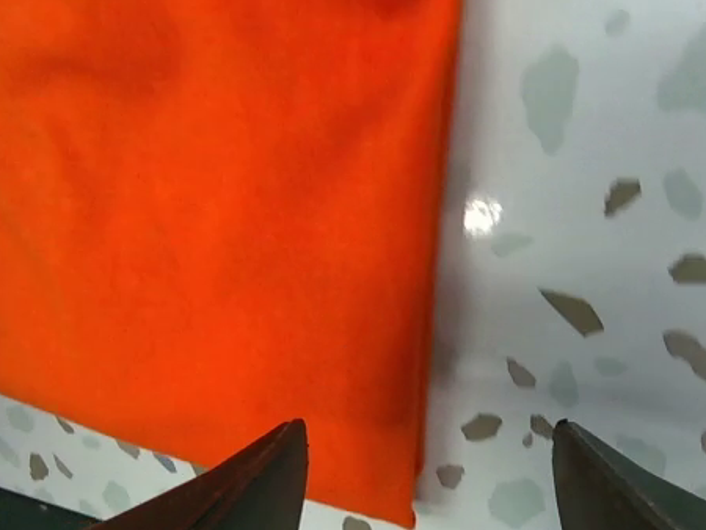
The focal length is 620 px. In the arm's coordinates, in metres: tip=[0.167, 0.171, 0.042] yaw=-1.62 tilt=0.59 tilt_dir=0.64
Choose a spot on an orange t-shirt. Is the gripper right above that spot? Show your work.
Orange t-shirt: pixel (182, 166)
Spot straight below the gripper: (476, 375)
Gap right in the picture ≈ -0.079 m
Gap up in the picture ≈ 0.056 m
Picture right, in the arm's axes = (cos(yaw), sin(yaw)) = (cos(-1.62), sin(-1.62)) = (-0.049, -0.999)
Picture up, in the arm's axes = (-sin(yaw), cos(yaw)) = (0.999, -0.049)
Move = gap right * picture right + gap up * picture up = -0.079 * (-0.049, -0.999) + 0.056 * (0.999, -0.049) = (0.060, 0.076) m
New position = tip + move = (0.167, 0.171) + (0.060, 0.076) = (0.227, 0.247) m
Distance to move = sqrt(0.060^2 + 0.076^2) = 0.097 m
Lined up (within 0.02 m)? 0.097 >= 0.02, so no
